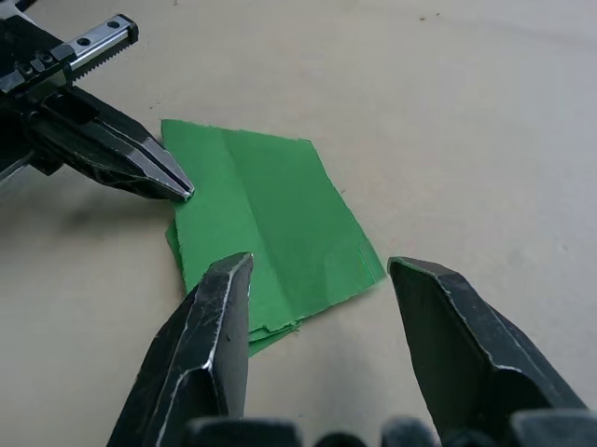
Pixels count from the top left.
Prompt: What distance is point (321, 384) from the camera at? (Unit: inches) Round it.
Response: approx. 5in

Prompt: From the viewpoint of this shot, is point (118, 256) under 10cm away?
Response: no

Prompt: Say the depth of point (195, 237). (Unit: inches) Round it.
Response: approx. 6in

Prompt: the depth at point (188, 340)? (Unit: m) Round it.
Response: approx. 0.06m

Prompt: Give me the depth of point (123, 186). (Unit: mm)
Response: approx. 165mm

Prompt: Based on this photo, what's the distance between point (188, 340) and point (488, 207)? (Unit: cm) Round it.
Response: approx. 13cm

